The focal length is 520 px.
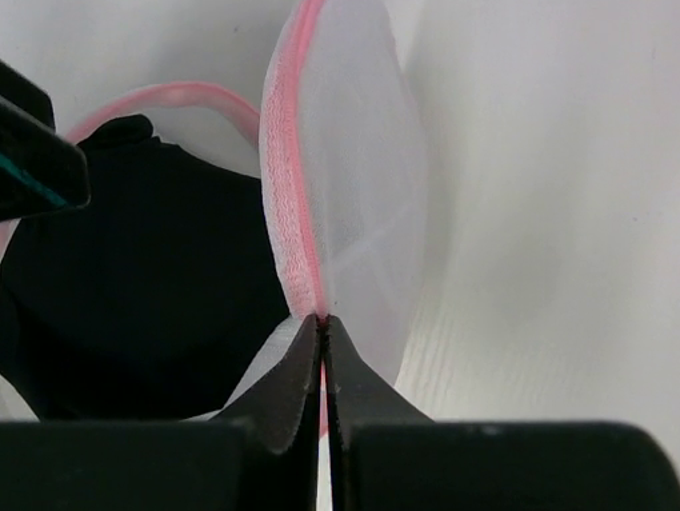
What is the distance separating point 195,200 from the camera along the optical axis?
281mm

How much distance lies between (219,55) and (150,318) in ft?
0.490

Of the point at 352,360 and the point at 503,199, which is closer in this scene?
the point at 352,360

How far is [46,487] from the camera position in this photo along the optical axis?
31mm

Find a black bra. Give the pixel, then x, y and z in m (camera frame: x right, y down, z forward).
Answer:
(131, 282), at (-0.112, 0.014, 0.276)

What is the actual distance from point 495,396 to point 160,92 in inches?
9.75

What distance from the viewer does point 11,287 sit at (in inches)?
10.89

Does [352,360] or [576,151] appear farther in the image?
[576,151]

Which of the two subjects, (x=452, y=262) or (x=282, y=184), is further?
(x=452, y=262)

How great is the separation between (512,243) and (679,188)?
3.70 inches

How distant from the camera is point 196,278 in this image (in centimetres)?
27.5

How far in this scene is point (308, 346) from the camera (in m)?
0.120

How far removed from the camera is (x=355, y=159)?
0.196 metres

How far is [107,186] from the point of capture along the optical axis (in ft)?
0.927

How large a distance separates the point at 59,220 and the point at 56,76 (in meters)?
0.083

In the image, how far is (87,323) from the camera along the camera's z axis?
0.275 m

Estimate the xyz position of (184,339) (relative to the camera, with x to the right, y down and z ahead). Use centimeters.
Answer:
(-8.2, 4.4, 27.3)

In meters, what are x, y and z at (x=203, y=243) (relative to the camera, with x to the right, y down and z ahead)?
(-0.073, -0.006, 0.277)
